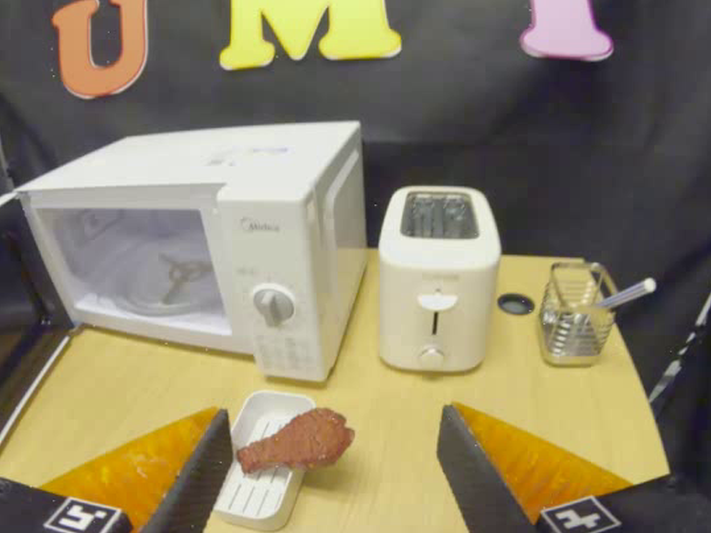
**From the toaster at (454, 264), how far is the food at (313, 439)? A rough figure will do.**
0.22 metres

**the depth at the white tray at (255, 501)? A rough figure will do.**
0.30 metres

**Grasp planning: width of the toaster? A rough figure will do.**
0.11 metres

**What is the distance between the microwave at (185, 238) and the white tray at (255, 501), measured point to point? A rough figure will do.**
0.50 metres

